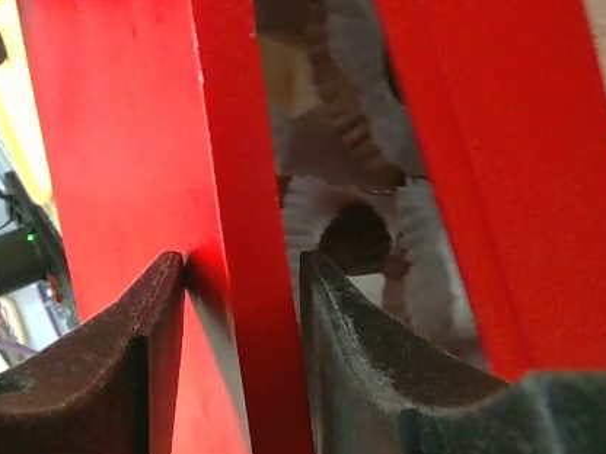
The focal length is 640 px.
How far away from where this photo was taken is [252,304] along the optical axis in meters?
0.11

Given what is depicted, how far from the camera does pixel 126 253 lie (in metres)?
0.18

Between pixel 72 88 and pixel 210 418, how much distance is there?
12.8 cm

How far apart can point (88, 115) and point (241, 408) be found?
0.377ft

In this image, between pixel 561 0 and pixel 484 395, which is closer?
pixel 484 395

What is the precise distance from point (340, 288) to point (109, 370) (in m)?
0.05

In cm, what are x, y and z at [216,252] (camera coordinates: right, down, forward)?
(-1.6, 0.5, 11.6)

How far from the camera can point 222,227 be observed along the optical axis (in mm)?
111

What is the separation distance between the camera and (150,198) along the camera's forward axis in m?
0.15

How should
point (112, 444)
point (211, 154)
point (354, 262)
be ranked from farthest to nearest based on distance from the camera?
point (354, 262) > point (211, 154) > point (112, 444)

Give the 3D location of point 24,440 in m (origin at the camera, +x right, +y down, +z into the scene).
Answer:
(-0.021, 0.016, 0.047)

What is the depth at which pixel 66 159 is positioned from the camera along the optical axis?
237 mm

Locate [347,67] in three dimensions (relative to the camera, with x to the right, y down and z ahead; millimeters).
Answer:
(14, -51, 202)

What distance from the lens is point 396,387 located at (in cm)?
7.2

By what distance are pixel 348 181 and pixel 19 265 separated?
20.52 inches

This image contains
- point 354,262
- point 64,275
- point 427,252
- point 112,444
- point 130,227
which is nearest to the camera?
point 112,444

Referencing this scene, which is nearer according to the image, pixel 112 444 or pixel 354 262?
pixel 112 444

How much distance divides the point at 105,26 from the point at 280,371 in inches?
3.96

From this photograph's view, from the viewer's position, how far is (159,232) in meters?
0.15

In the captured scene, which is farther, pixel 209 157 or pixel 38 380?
pixel 209 157

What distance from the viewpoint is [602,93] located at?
0.512ft

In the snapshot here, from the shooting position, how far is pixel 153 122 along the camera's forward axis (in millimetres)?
136
